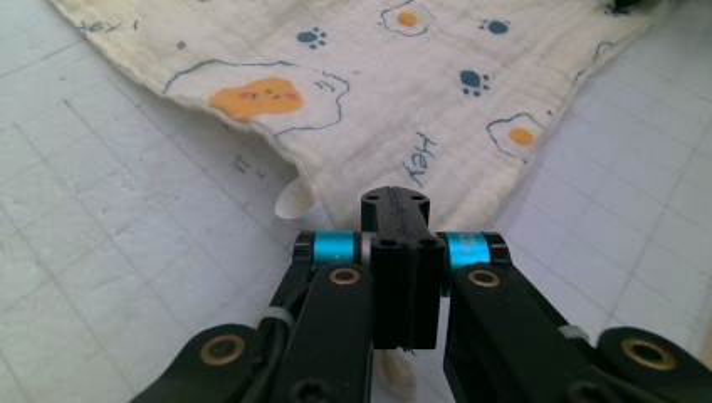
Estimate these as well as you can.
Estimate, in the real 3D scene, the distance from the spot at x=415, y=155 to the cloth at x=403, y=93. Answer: 35 mm.
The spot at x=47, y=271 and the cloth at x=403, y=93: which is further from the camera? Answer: The cloth at x=403, y=93.
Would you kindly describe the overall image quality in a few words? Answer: Bright, slightly soft and grainy
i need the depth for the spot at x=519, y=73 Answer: 187 mm.
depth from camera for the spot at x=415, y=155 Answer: 153 mm.
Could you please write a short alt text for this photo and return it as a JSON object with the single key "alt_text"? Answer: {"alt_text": "A black robotic gripper with blue metallic parts at the edge of a cream cloth printed with fried eggs and paw prints, on a white surface marked with grid lines."}
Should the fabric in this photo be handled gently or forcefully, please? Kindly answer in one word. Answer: Gently
